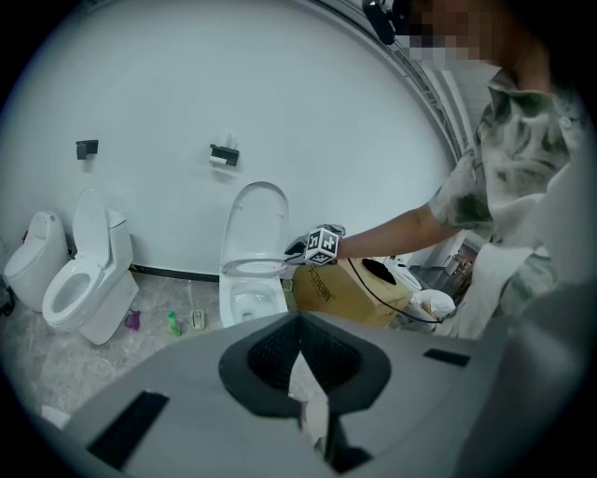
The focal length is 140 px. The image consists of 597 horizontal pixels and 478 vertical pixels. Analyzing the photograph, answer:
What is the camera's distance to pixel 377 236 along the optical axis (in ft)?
1.22

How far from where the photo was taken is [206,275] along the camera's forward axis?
3.834 feet

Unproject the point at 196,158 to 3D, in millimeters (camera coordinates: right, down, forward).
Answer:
(-675, -539, 724)

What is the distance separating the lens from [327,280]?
3.361ft

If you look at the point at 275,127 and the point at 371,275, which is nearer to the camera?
the point at 275,127

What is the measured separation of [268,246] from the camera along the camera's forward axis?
0.93m

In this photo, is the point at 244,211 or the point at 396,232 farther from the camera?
the point at 244,211

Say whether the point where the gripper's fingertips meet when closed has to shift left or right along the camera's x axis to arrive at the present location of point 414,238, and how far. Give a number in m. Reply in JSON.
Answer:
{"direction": "right", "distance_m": 0.299}

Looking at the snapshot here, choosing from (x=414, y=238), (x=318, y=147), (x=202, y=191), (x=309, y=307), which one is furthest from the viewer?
(x=309, y=307)

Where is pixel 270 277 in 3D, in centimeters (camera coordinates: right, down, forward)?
(-19.4, 25.9, 93.8)

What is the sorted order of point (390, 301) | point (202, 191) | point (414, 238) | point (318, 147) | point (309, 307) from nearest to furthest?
1. point (414, 238)
2. point (390, 301)
3. point (202, 191)
4. point (318, 147)
5. point (309, 307)

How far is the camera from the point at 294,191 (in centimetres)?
107.1

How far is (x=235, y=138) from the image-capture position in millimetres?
750

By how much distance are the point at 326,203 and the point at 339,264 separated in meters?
0.57

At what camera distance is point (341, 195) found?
122.8cm

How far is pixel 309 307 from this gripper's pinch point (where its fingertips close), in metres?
1.20

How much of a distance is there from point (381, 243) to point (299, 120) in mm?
988

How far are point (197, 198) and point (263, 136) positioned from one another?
626 mm

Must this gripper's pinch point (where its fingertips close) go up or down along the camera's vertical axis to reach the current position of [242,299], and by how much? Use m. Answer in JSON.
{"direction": "down", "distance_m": 0.353}

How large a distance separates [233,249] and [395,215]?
1.92 m

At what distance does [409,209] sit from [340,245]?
198.5 centimetres

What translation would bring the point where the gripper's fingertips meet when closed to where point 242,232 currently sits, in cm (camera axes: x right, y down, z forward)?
(-36.3, -9.9, 72.6)

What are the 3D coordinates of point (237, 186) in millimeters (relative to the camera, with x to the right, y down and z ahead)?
(-437, -382, 911)

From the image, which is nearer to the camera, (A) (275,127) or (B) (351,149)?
(A) (275,127)

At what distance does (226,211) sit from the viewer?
0.96m

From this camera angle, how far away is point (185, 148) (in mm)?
666

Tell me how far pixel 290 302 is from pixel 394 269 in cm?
167.1
